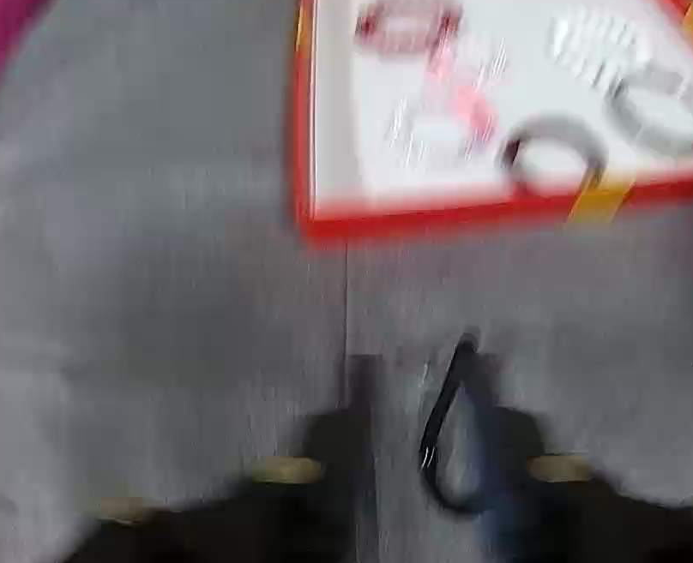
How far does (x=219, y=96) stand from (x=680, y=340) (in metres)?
0.28

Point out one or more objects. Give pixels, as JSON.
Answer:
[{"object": "black bracelet", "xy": [452, 436]}]

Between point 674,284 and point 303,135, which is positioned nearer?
point 674,284

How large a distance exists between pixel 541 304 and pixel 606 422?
0.06 metres

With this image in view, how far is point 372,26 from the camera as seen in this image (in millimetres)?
312

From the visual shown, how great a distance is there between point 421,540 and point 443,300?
0.10m

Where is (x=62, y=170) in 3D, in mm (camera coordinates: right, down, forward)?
(-174, -62, 280)

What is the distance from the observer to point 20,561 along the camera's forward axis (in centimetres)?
17.8

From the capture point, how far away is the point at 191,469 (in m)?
0.19

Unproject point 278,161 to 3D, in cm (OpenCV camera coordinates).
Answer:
(-3.6, -6.1, 26.6)

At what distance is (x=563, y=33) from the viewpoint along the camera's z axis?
288 millimetres

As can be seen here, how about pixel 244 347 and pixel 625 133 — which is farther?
pixel 625 133

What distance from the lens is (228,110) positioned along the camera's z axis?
28.9cm

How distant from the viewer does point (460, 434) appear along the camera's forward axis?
187 millimetres

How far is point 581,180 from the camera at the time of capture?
0.768ft

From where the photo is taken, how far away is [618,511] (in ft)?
0.22

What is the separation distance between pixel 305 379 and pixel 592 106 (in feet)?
0.68

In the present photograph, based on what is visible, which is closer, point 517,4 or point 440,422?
point 440,422
